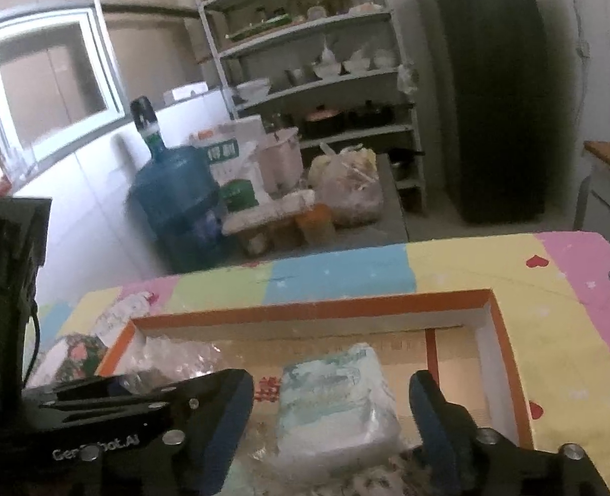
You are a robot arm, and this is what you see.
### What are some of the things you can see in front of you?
Open box, wrapped packet, water jug, shelves, bowls, plastic bags

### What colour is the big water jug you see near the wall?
Blue

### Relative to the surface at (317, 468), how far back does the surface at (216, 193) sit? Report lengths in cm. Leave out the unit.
86.3

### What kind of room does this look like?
It looks like a kitchen or storage room with shelves of bowls and pots.

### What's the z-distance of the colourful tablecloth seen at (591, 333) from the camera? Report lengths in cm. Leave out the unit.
13.6

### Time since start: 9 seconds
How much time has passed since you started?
9 seconds

